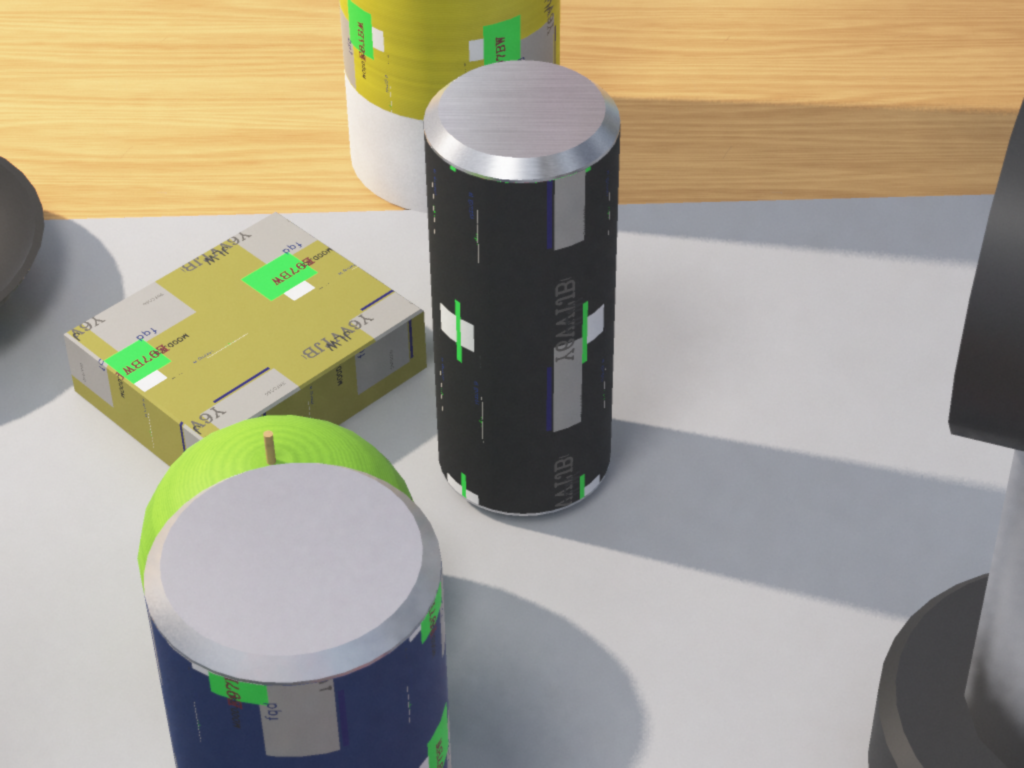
Operator: The can at (523, 282) and the spot at (155, 522): distance, in mm? A rough figure will do. Digits only.
Robot: 118
Operator: The spot at (254, 385) and the box at (246, 341): distance, in mm? A rough figure will do. Digits only.
Robot: 21
Operator: The spot at (279, 257) and the spot at (502, 218): distance, in mm? A rough figure will do. Digits only.
Robot: 152
Operator: The spot at (208, 583) and the spot at (169, 750): distance, in mm? A rough figure will do. Digits only.
Robot: 135
Operator: Which would the camera see as farther away: the box at (246, 341) or the spot at (155, 522)?
Robot: box at (246, 341)
Operator: What's nearer the camera in this picture, the spot at (502, 218) or the spot at (945, 377)?
Robot: spot at (502, 218)
Operator: Looking at this photo, what's the depth of the can at (523, 282), in mm? A rough figure will do. Digits only.
Robot: 592
